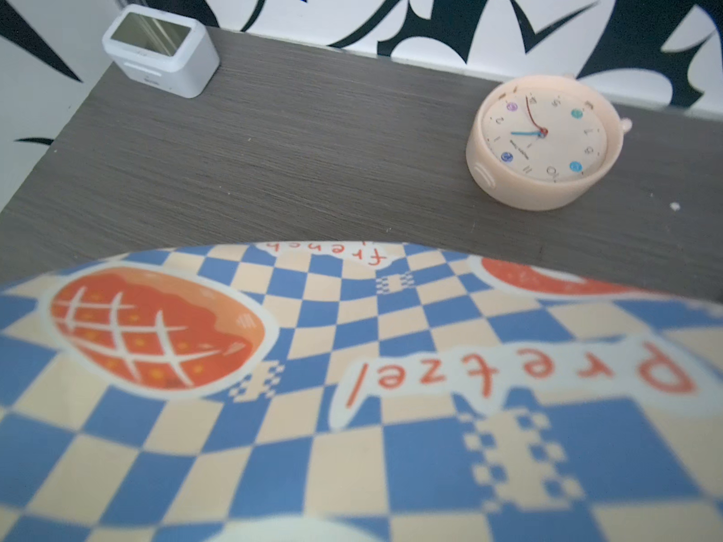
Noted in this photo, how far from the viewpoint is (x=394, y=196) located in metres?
0.325

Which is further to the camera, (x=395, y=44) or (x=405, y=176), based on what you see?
(x=395, y=44)

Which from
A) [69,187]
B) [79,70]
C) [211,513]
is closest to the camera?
[211,513]

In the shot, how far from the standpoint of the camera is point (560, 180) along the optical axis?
0.961 ft

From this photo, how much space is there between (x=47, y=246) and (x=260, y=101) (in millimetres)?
300

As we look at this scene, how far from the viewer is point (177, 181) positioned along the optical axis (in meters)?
0.342

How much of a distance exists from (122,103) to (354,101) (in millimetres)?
320

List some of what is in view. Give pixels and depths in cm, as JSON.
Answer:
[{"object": "round cream clock", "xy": [541, 140], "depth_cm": 30.8}]

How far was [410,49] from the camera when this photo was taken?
411 mm

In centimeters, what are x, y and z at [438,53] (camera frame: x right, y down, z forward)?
(9.5, -26.2, 40.3)

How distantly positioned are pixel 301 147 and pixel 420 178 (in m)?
0.141

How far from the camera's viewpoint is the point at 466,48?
15.36 inches

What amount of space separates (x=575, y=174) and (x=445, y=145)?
0.401 feet

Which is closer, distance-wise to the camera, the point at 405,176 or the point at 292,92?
the point at 405,176

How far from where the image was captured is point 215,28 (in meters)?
0.428

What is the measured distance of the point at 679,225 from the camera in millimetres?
306

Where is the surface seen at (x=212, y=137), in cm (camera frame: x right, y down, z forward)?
(-18.8, -15.6, 36.2)

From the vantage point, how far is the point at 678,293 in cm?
28.5
